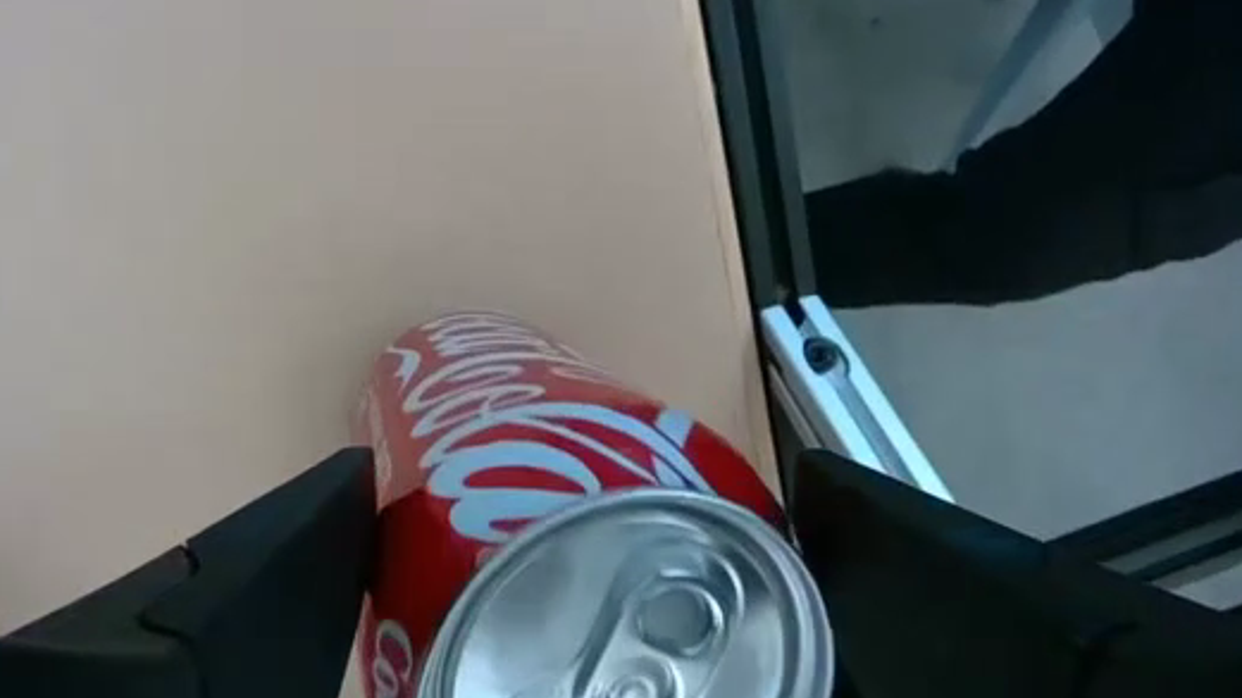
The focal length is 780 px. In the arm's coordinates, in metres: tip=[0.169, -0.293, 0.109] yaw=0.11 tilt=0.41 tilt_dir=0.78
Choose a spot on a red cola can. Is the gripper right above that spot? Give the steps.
Red cola can: at (570, 546)
Spot straight below the gripper: (586, 485)
Offset right in the image ~ -0.014 m
Offset up in the image ~ 0.003 m
Image right, in the arm's axes = (cos(yaw), sin(yaw)) = (cos(0.11), sin(0.11)) = (0.994, 0.110)
Image up, in the arm's axes = (-sin(yaw), cos(yaw)) = (-0.110, 0.994)
Move = offset right * image right + offset up * image up = -0.014 * (0.994, 0.110) + 0.003 * (-0.110, 0.994) = (-0.014, 0.001) m
New position = tip + move = (0.169, -0.293) + (-0.014, 0.001) = (0.155, -0.292) m
Distance to move = sqrt((-0.014)**2 + 0.001**2) = 0.014 m
Lined up (within 0.02 m)? 0.014 < 0.02, so yes
